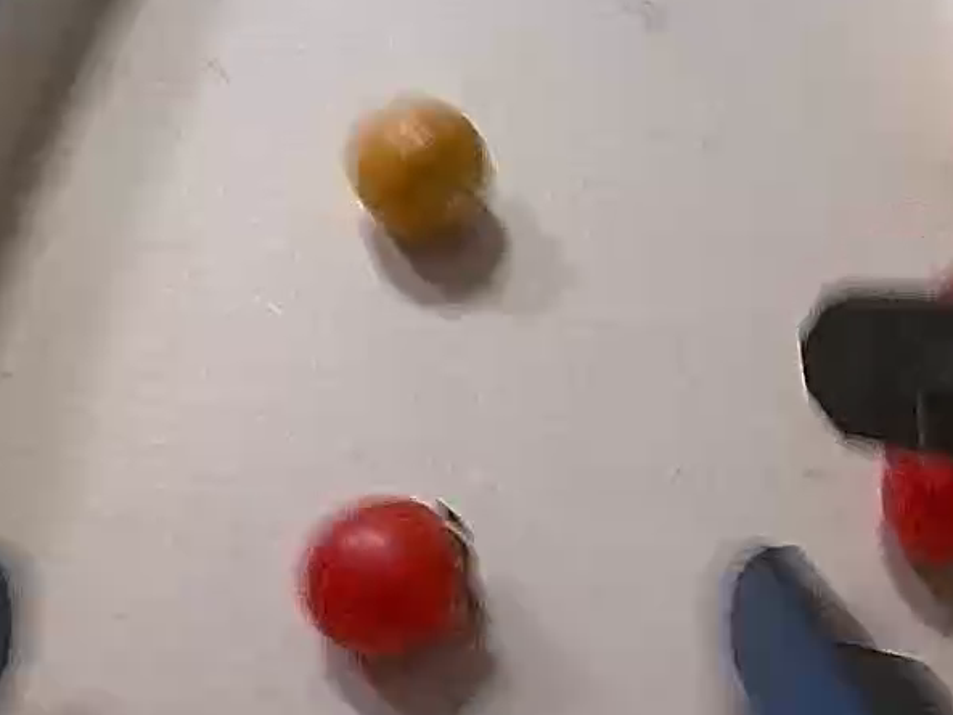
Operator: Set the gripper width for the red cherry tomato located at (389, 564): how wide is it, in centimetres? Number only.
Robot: 2.0
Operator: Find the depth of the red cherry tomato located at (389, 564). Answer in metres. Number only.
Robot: 0.115
